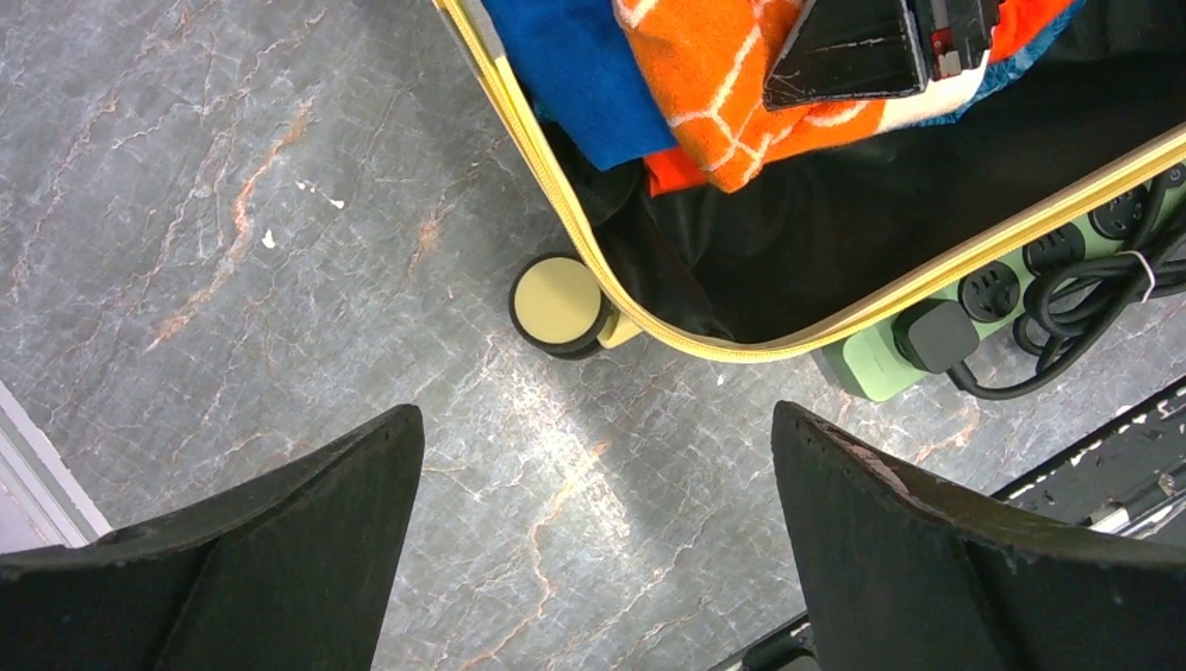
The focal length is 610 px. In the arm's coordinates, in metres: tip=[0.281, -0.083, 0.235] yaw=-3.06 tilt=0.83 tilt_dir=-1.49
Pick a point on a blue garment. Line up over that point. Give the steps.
Blue garment: pixel (569, 55)
Where the gripper would land: (598, 352)
Offset right in the picture ≈ -0.012 m
Offset up in the picture ≈ 0.146 m
Picture right, in the arm's axes = (cos(yaw), sin(yaw)) = (cos(-3.06), sin(-3.06)) = (-0.997, -0.082)
Picture up, in the arm's axes = (-sin(yaw), cos(yaw)) = (0.082, -0.997)
Move = offset right * picture right + offset up * picture up = -0.012 * (-0.997, -0.082) + 0.146 * (0.082, -0.997) = (0.024, -0.145) m
Goal = tip + move = (0.281, -0.083) + (0.024, -0.145) = (0.305, -0.228) m
Length of the move = sqrt(0.024^2 + (-0.145)^2) = 0.147 m
Already lined up (within 0.02 m)? 0.147 >= 0.02, so no
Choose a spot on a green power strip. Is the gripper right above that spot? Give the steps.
Green power strip: pixel (874, 371)
Where the gripper would land: (598, 352)
Offset right in the picture ≈ 0.163 m
Offset up in the picture ≈ -0.012 m
Picture right, in the arm's axes = (cos(yaw), sin(yaw)) = (cos(-3.06), sin(-3.06)) = (-0.997, -0.082)
Picture up, in the arm's axes = (-sin(yaw), cos(yaw)) = (0.082, -0.997)
Move = offset right * picture right + offset up * picture up = 0.163 * (-0.997, -0.082) + (-0.012) * (0.082, -0.997) = (-0.163, -0.001) m
Goal = tip + move = (0.281, -0.083) + (-0.163, -0.001) = (0.118, -0.084) m
Length of the move = sqrt((-0.163)^2 + (-0.001)^2) = 0.163 m
Lined up (within 0.02 m)? 0.163 >= 0.02, so no
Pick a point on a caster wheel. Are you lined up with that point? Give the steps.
Caster wheel: pixel (557, 299)
Where the gripper would land: (598, 352)
Offset right in the picture ≈ -0.021 m
Offset up in the picture ≈ 0.031 m
Picture right, in the arm's axes = (cos(yaw), sin(yaw)) = (cos(-3.06), sin(-3.06)) = (-0.997, -0.082)
Picture up, in the arm's axes = (-sin(yaw), cos(yaw)) = (0.082, -0.997)
Move = offset right * picture right + offset up * picture up = -0.021 * (-0.997, -0.082) + 0.031 * (0.082, -0.997) = (0.023, -0.029) m
Goal = tip + move = (0.281, -0.083) + (0.023, -0.029) = (0.304, -0.112) m
Length of the move = sqrt(0.023^2 + (-0.029)^2) = 0.037 m
Lined up (within 0.02 m)? 0.037 >= 0.02, so no
